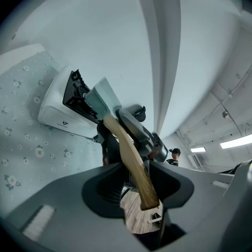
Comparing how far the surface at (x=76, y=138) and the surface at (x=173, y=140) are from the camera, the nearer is the surface at (x=76, y=138).
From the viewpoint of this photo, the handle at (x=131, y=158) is 3.4 inches away.
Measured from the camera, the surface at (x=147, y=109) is 41.7 inches away.
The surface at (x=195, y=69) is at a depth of 17.9 inches.
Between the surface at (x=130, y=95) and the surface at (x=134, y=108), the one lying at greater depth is the surface at (x=134, y=108).
